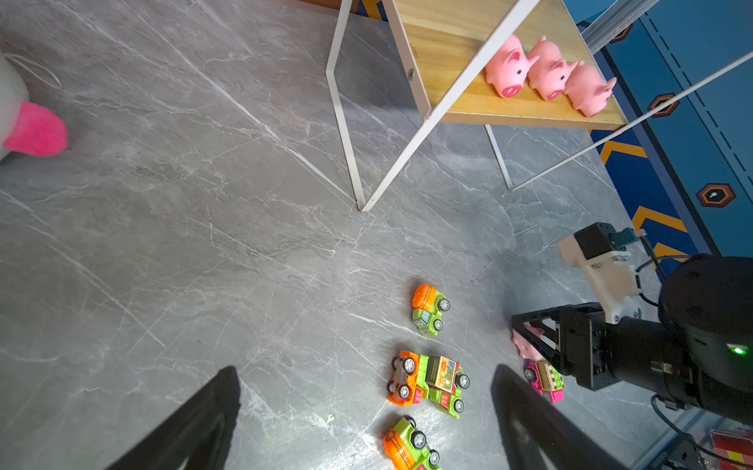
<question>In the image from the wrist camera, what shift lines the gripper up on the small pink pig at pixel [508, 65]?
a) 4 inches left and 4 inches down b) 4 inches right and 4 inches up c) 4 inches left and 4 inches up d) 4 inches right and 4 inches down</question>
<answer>b</answer>
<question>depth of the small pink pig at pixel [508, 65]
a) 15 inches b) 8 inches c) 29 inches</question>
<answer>b</answer>
